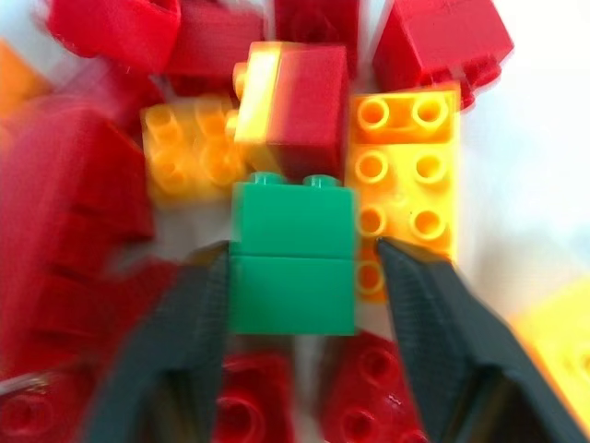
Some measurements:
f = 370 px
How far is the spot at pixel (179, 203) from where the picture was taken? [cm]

11.9 cm

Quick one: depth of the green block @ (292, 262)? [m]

0.092 m

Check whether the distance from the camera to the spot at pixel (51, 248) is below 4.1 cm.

no

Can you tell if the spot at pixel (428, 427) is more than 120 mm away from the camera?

no

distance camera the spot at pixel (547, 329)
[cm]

9.9 cm

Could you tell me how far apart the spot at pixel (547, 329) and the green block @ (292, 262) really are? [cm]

7.4 cm

